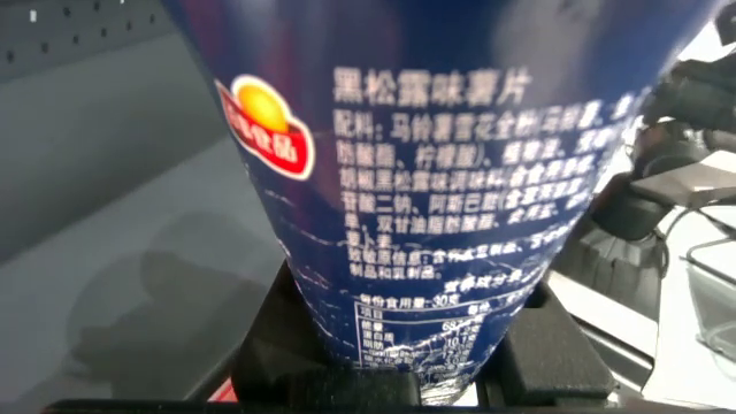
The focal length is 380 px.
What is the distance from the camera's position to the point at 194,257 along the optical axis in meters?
0.253

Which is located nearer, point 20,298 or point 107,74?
point 20,298

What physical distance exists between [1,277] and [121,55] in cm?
23.4

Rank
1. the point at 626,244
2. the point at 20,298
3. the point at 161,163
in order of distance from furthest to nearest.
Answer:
1. the point at 626,244
2. the point at 161,163
3. the point at 20,298

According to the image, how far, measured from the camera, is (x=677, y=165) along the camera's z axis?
1.439ft

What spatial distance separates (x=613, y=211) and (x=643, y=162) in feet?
0.249

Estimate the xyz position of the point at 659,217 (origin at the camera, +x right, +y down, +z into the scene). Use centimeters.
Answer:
(37.7, 1.0, 49.1)

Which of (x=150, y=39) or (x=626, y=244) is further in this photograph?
(x=626, y=244)

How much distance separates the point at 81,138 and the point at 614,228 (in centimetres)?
60.8

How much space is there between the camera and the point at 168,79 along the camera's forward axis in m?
0.351

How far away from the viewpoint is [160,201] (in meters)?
0.270

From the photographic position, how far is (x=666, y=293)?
48.8 centimetres

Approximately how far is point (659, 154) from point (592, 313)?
0.674 ft

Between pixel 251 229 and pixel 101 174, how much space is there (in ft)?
0.374

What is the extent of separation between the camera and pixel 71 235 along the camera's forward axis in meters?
0.237

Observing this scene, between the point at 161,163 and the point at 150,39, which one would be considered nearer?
the point at 161,163

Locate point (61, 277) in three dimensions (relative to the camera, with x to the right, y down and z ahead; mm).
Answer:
(-182, 40, 220)

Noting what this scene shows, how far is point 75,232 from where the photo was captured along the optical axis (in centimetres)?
23.9

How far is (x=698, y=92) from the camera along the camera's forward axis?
0.406m

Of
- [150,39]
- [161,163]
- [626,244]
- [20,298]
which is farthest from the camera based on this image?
[626,244]

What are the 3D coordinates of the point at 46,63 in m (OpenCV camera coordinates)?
(-0.274, -0.124, 0.317)

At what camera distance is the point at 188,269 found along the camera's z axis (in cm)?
24.6

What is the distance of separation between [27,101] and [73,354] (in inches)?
8.41
